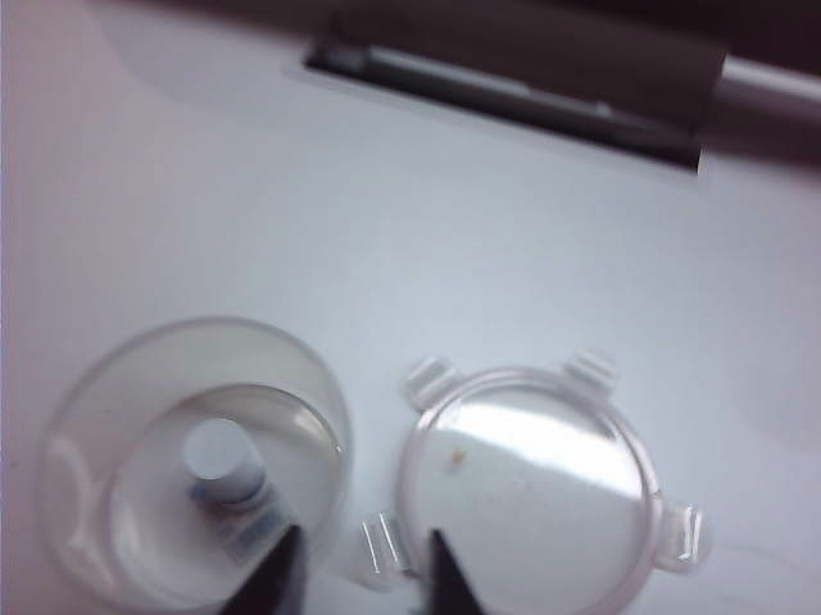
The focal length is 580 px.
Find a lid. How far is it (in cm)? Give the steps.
Pixel: (526, 468)
Edges: (399, 489), (656, 482)
Apparent size = √((656 − 399)² + (489 − 482)²) = 257 px
True size ≈ 15.8 cm
Depth = focal length × true size / apparent size = 580 × 15.8 / 257 = 35.7 cm
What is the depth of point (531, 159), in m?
0.504
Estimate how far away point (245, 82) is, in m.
0.549
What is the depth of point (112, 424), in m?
0.374
